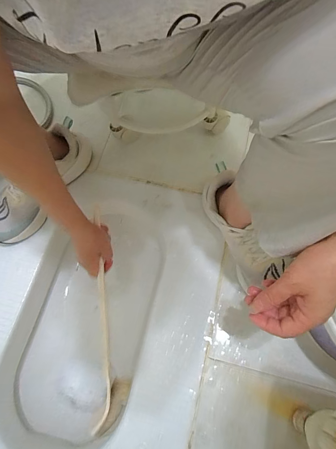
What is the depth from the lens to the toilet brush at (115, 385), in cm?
50.2
